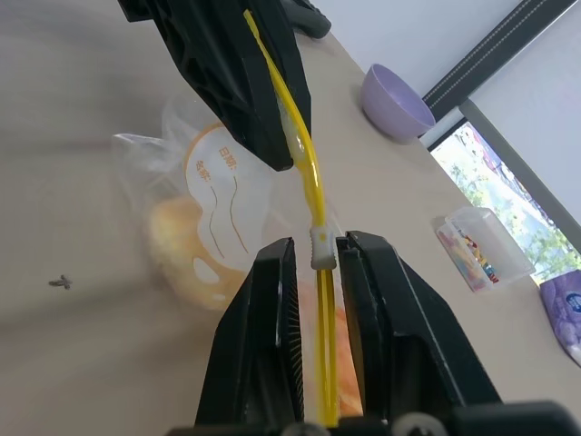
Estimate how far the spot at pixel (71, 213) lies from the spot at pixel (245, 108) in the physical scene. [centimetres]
about 10.8 centimetres
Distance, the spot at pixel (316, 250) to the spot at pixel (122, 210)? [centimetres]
about 12.2 centimetres
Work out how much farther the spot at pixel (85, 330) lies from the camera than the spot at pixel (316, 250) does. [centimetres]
about 4.5 centimetres
